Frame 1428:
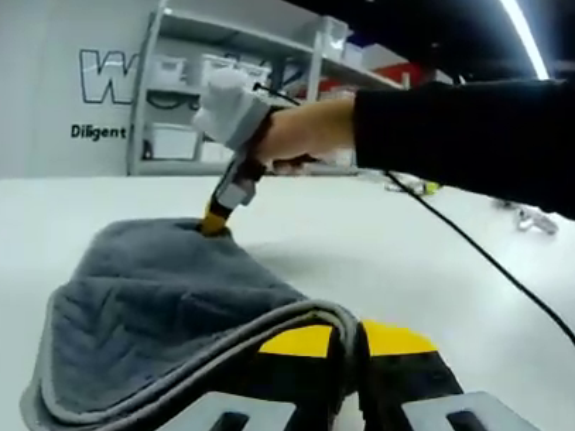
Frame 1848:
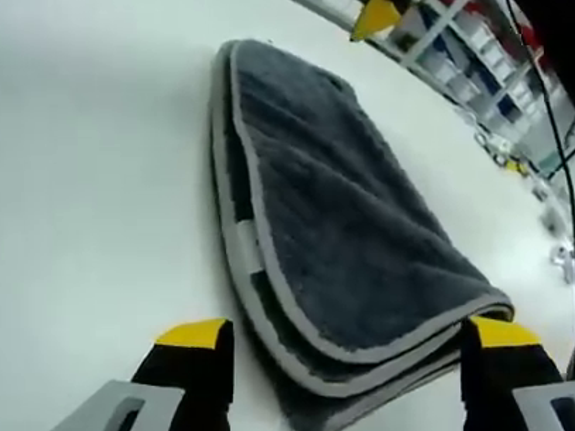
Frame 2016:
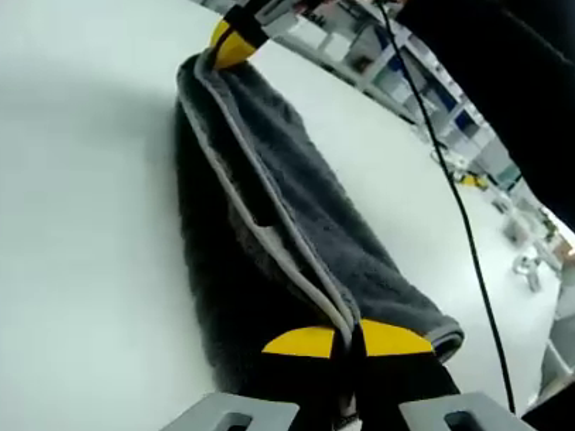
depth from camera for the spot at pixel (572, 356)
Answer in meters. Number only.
0.60
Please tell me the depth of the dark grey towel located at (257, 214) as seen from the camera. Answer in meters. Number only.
0.15
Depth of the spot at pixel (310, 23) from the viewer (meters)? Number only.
2.18
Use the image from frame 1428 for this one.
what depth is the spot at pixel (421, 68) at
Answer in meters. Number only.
4.34
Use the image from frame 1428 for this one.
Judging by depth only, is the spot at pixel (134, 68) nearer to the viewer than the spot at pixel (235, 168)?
no
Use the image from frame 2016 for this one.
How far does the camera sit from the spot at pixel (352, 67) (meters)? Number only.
2.75
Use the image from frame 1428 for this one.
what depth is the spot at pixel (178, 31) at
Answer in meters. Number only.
2.10
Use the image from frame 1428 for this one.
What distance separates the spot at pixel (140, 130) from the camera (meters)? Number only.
1.89
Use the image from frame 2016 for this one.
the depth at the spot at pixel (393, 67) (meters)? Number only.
3.11
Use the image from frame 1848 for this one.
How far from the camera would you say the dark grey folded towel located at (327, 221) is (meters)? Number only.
0.16
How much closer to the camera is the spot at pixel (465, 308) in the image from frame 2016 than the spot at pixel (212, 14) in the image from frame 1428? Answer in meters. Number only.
2.11
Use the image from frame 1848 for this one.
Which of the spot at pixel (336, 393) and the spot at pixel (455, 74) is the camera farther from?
spot at pixel (455, 74)
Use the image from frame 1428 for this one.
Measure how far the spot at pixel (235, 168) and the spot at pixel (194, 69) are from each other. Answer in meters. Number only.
2.20
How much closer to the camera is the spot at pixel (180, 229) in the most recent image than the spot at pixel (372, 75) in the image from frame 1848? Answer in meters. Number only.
0.43
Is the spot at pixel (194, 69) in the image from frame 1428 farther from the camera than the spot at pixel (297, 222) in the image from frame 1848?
yes
